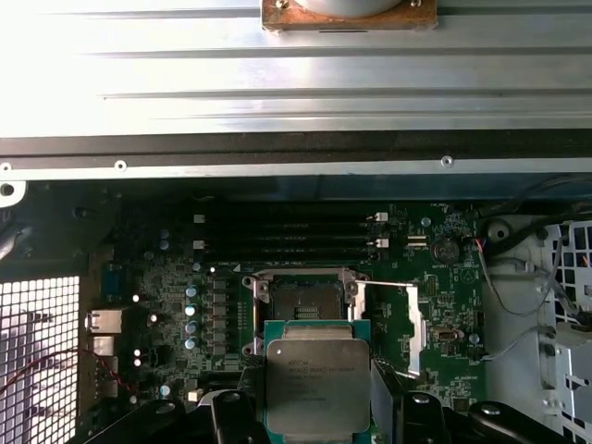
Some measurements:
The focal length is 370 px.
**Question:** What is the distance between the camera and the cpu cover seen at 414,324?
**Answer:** 235 mm.

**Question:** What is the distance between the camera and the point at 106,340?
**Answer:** 268 mm.

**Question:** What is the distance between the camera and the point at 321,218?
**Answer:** 299 mm.

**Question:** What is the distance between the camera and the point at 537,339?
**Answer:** 304 mm.

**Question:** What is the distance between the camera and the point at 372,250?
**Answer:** 292 mm.

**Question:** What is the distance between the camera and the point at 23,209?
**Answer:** 173 mm.

